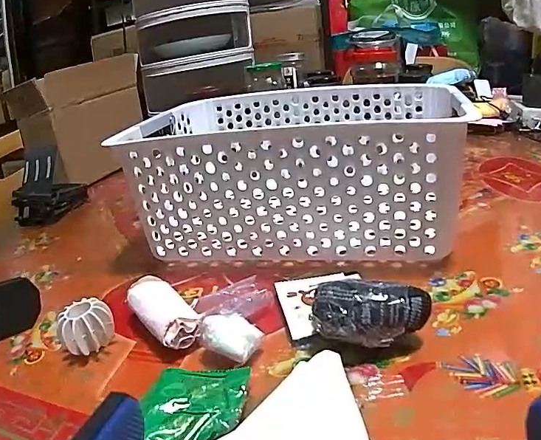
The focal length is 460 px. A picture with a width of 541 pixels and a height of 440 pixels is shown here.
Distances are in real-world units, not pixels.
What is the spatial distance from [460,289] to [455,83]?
0.60 metres

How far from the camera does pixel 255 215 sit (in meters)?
0.35

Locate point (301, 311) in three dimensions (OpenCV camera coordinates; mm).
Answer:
(21, 64, 309)

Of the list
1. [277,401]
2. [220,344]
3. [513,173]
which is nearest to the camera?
[277,401]

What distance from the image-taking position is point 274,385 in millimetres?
259

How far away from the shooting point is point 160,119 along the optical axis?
0.46m

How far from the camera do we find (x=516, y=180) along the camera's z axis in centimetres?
50.6

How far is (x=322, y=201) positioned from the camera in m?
0.33

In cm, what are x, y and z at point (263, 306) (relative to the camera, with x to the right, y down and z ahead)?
(-0.6, 6.1, 32.2)

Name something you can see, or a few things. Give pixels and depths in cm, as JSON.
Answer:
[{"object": "folded white cloth", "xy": [300, 421], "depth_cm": 20.2}]

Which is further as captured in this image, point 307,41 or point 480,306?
point 307,41

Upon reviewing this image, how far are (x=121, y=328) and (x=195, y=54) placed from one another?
682 mm

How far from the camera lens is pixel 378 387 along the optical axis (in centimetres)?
24.2

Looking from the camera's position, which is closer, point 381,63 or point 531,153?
point 531,153

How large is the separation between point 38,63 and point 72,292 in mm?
1015

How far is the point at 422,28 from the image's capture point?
1.17 metres

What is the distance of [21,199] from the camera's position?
58.1 centimetres

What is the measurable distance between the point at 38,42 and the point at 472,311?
51.16 inches
